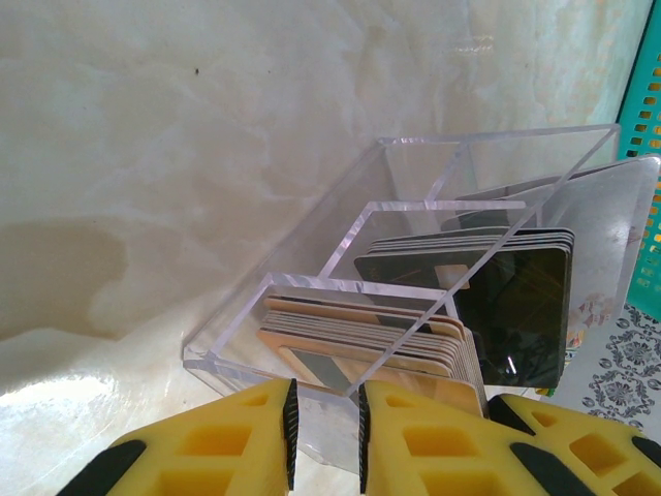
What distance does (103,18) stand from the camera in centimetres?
7.4

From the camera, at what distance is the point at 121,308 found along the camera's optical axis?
0.309ft

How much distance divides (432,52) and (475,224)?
0.072 meters

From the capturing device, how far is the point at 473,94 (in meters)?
0.172

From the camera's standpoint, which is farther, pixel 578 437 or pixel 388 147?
pixel 388 147

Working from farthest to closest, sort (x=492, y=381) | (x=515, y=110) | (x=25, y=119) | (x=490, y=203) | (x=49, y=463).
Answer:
(x=515, y=110), (x=492, y=381), (x=490, y=203), (x=49, y=463), (x=25, y=119)

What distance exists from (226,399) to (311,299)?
1.58 inches

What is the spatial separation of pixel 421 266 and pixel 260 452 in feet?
0.217

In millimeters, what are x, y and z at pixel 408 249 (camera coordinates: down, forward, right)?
(-1, 115, 24)

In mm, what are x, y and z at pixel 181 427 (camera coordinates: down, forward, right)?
(30, 68, -24)

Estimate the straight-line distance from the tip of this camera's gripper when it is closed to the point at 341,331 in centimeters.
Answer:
1.6

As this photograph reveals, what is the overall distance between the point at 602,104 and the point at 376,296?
0.313 metres

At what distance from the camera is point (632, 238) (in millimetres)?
130

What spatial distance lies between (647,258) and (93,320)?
0.420 metres

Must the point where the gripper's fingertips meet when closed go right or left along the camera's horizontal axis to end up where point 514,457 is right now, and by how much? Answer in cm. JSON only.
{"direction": "right", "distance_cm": 2.7}

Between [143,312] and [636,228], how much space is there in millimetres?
148

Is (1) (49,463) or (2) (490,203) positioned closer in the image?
(1) (49,463)

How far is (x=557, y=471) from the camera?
2.21 inches

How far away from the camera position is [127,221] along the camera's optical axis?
89mm

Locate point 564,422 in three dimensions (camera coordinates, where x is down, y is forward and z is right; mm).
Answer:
(50, 118, 70)

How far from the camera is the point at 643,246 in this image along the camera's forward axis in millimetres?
348

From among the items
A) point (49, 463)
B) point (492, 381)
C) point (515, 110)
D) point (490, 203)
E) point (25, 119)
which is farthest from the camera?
point (515, 110)

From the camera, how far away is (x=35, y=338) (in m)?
0.083

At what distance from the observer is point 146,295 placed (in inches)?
3.83

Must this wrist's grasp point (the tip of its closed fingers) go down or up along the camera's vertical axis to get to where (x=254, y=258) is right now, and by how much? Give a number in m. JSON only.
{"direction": "up", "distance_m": 0.032}

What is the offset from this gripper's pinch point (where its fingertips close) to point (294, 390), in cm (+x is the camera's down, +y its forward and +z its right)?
(-0.4, -0.4, -0.7)

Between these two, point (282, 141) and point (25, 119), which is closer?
point (25, 119)
